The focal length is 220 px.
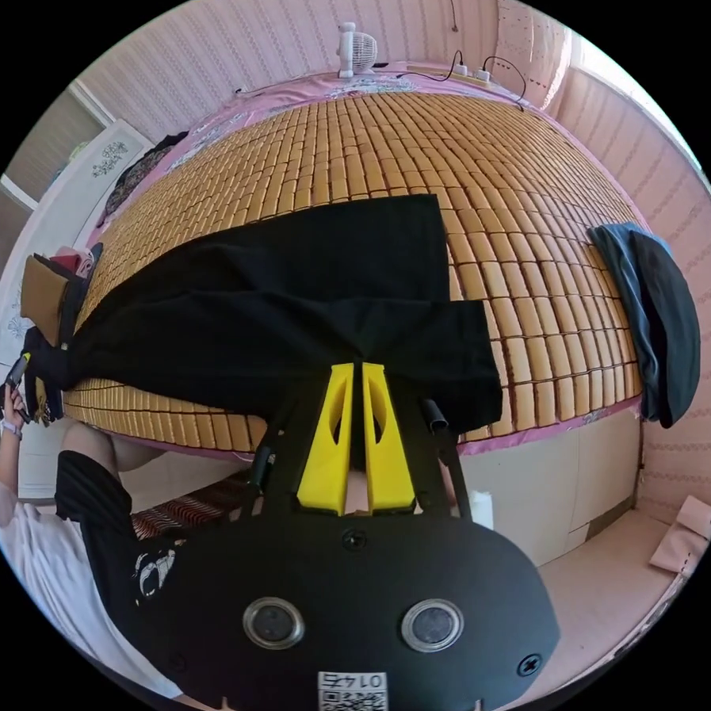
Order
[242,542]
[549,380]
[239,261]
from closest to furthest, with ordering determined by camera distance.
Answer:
[242,542]
[549,380]
[239,261]

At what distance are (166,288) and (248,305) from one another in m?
0.176

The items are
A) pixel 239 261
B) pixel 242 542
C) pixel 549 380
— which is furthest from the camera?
pixel 239 261

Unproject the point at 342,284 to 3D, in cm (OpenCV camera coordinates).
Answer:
(-1.3, -6.7, 20.2)

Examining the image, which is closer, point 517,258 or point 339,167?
point 517,258

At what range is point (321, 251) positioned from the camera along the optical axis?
0.703 feet

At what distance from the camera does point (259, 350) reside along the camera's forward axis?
19.4cm

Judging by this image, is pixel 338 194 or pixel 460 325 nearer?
pixel 460 325

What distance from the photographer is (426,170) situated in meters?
0.233

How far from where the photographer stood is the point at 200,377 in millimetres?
199

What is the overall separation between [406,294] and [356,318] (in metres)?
0.050

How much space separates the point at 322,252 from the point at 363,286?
6.1cm

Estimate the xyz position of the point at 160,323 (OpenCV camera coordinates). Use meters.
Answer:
(-0.243, -0.043, 0.213)

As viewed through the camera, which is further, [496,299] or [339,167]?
[339,167]

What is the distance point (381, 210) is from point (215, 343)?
0.227 m

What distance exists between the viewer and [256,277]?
8.28 inches

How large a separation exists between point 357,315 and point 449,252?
4.65 inches

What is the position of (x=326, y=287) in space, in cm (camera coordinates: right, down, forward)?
(-2.8, -6.4, 20.4)

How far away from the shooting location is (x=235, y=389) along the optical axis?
0.634ft

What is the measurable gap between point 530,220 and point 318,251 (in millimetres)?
259

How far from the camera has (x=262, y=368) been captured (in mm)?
191

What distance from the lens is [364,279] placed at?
0.655 ft

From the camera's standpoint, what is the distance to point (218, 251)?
0.227 m
